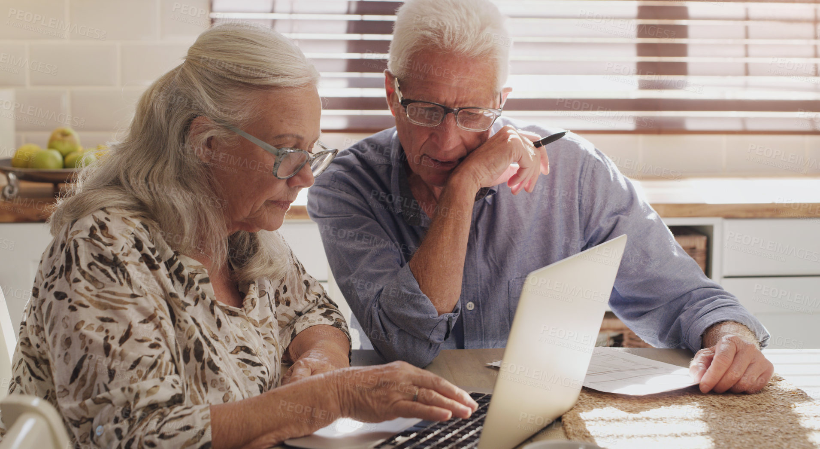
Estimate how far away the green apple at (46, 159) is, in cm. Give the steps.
Endpoints: (30, 158), (63, 159)
Actual size ≈ 11.4 cm
Size in pixels = sqrt((63 - 30)^2 + (159 - 158)^2) = 33 px
Focal length ≈ 650 px
Depth = focal length * actual size / size in pixels = 650 * 11.4 / 33 = 224.5 cm
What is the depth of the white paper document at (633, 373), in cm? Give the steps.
Endpoints: (586, 371), (697, 383)
Actual size ≈ 18.1 cm
Size in pixels = sqrt((697 - 586)^2 + (383 - 371)^2) = 112 px
Depth = focal length * actual size / size in pixels = 650 * 18.1 / 112 = 105.0 cm
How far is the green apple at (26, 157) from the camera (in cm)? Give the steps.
Endpoints: (33, 143), (16, 167)
Actual size ≈ 10.0 cm
Size in pixels = sqrt((33 - 16)^2 + (167 - 143)^2) = 29 px
Depth = focal length * actual size / size in pixels = 650 * 10.0 / 29 = 224.1 cm
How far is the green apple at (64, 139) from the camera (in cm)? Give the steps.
Endpoints: (47, 146), (81, 146)
Actual size ≈ 12.4 cm
Size in pixels = 81 - 47 = 34 px
Depth = focal length * actual size / size in pixels = 650 * 12.4 / 34 = 237.1 cm
